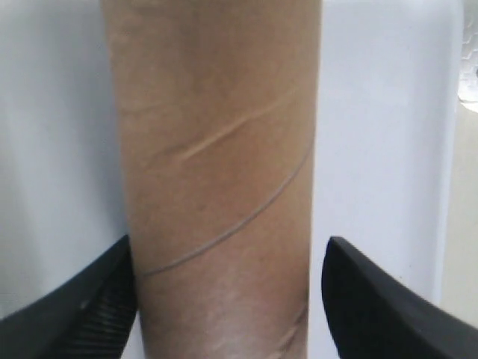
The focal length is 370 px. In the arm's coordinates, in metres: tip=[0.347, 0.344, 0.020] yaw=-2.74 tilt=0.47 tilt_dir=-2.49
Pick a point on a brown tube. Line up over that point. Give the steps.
Brown tube: at (217, 149)
Where the gripper would land: (235, 262)
Error right in the image ~ -0.017 m
Error up in the image ~ 0.043 m
Image right, in the arm's axes = (cos(yaw), sin(yaw)) = (cos(-2.74), sin(-2.74)) = (-0.920, -0.391)
Image up, in the arm's axes = (-sin(yaw), cos(yaw)) = (0.391, -0.920)
Move = error right * image right + error up * image up = -0.017 * (-0.920, -0.391) + 0.043 * (0.391, -0.920) = (0.032, -0.033) m
Target = tip + move = (0.347, 0.344) + (0.032, -0.033) = (0.379, 0.311) m
Distance to move = sqrt(0.032**2 + (-0.033)**2) = 0.046 m
Lined up to begin with (within 0.02 m)? 0.046 >= 0.02, so no
